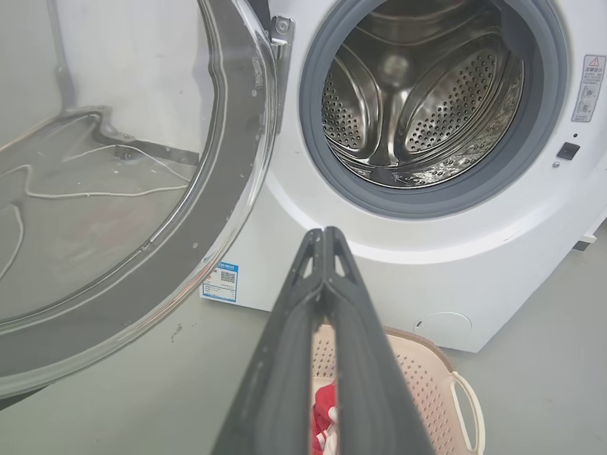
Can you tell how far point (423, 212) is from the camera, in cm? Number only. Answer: 48.3
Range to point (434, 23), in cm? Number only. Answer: 62.5
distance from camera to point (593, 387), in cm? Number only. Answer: 64.6
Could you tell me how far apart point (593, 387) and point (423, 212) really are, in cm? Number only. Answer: 64.6
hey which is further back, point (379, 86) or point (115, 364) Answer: point (379, 86)
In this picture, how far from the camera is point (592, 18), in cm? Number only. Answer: 29.9
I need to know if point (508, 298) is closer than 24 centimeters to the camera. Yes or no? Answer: No
